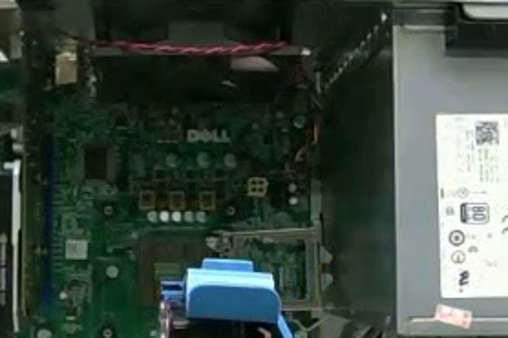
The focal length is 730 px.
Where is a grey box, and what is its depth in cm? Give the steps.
Location: (384, 232)
Edges: (449, 51), (455, 332)
Size in pixels = √((455 - 449)² + (332 - 51)²) = 281 px
True size ≈ 12.0 cm
Depth = focal length · true size / size in pixels = 730 · 12.0 / 281 = 31.2 cm
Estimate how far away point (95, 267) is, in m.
0.442
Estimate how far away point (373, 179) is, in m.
0.338
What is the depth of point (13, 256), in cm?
37.2
